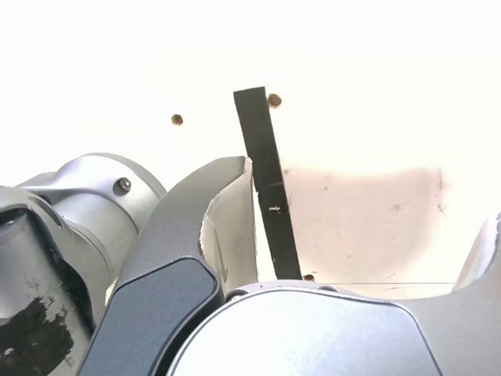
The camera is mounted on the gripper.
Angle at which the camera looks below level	61°
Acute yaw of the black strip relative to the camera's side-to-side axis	77°
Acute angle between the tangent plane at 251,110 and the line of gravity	90°
